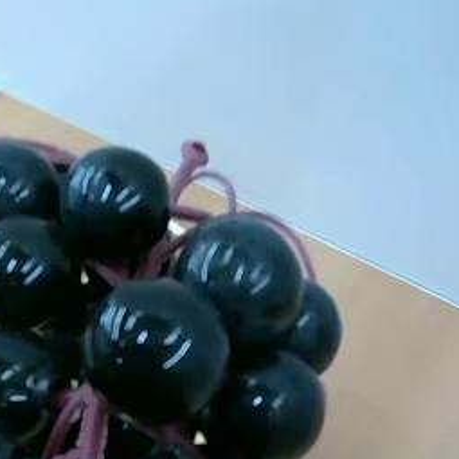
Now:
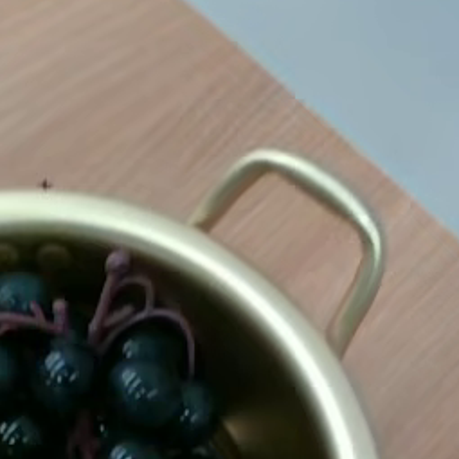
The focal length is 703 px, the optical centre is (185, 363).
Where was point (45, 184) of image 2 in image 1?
hidden
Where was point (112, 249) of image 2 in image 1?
moved
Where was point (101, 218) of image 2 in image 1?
hidden
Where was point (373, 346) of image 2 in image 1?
hidden
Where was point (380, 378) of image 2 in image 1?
hidden
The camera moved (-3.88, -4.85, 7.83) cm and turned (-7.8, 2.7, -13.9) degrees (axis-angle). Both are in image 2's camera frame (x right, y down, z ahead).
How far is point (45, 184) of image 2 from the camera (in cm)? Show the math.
In image 1: hidden, so can't triangulate
Depth ~ 26.2 cm
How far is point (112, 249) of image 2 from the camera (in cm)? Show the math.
In image 1: it moved, so can't triangulate
Depth ~ 17.5 cm
